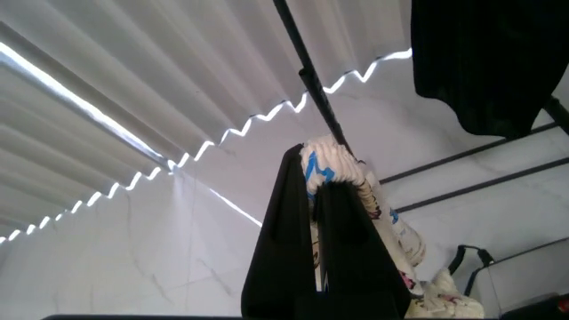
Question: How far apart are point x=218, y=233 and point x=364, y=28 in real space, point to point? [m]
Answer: About 1.193 metres, straight-line.

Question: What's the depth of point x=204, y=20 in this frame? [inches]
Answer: Maybe 45.9 inches.

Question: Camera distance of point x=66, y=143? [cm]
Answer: About 155.5 centimetres from the camera.

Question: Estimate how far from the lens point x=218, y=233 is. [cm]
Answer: I'd say 143.5 centimetres.

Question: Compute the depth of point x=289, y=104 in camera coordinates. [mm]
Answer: Its depth is about 1611 millimetres.

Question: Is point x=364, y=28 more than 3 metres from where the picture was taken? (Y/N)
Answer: N

